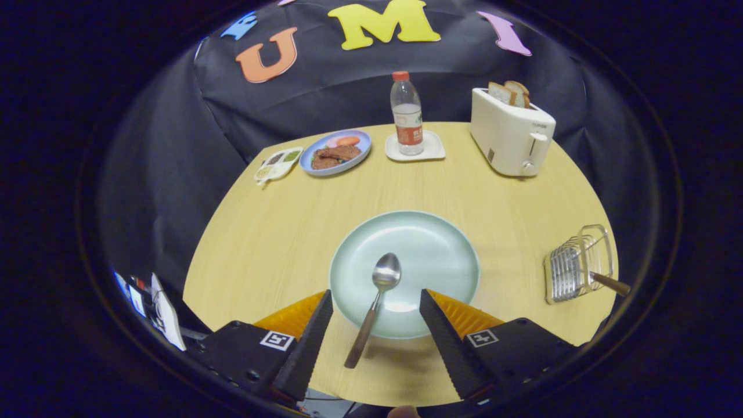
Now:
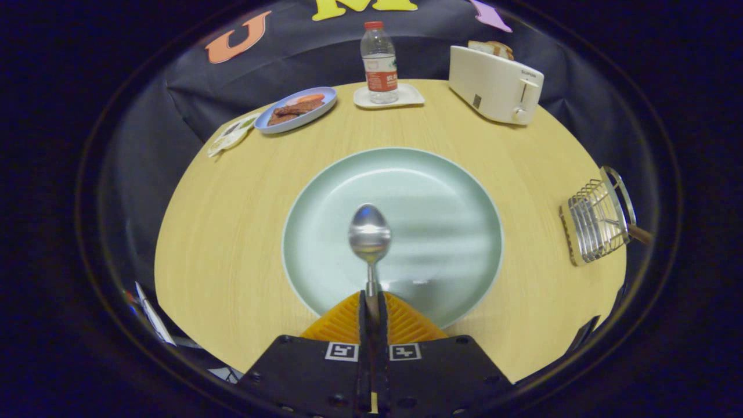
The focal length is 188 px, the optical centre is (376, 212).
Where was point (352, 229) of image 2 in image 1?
[375, 269]
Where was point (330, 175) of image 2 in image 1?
[365, 228]
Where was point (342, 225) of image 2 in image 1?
[370, 266]
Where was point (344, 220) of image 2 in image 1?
[372, 263]
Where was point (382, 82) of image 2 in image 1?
[409, 137]
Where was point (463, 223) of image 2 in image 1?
[455, 270]
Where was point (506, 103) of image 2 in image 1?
[516, 158]
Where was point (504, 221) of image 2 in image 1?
[489, 269]
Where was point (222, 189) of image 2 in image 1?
[271, 220]
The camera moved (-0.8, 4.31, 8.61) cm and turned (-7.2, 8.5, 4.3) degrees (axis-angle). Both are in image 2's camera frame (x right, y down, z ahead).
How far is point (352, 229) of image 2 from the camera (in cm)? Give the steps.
Match in image 1: (375, 269)
Lens distortion: too large to triangulate
Estimated depth ≈ 17.4 cm
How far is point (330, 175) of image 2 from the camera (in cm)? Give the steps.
Match in image 1: (365, 228)
Lens distortion: too large to triangulate
Estimated depth ≈ 19.8 cm
